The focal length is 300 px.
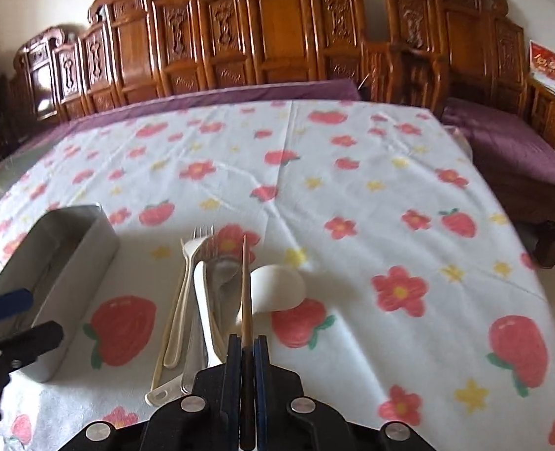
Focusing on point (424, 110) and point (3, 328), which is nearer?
point (3, 328)

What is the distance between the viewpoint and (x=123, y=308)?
26.2 centimetres

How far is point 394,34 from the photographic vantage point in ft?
3.394

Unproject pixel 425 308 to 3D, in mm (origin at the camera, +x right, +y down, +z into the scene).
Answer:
(134, 69, 242)

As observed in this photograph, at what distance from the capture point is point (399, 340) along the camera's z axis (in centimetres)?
22.2

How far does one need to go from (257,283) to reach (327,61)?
1185 mm

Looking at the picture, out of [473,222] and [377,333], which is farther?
[473,222]

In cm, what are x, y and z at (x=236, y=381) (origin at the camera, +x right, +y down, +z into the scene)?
(-1.2, 4.9, 8.5)

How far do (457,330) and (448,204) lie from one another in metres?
0.187

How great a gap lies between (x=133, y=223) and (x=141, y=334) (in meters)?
0.173

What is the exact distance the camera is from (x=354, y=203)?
1.178 ft

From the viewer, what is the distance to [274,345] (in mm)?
228

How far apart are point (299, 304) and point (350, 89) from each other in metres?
1.014

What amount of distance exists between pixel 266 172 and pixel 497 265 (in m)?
0.320

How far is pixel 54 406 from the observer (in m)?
0.179

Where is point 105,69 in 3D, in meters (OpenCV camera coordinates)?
(-0.847, -0.852, 1.237)

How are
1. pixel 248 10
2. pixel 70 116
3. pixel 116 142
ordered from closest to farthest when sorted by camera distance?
pixel 116 142, pixel 248 10, pixel 70 116

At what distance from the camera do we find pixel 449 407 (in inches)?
6.78

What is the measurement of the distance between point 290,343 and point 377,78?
908 mm

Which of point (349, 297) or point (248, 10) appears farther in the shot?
point (248, 10)

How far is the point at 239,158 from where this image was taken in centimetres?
46.2

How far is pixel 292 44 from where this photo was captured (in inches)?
44.25

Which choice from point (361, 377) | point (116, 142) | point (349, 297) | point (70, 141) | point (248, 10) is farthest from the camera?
point (248, 10)
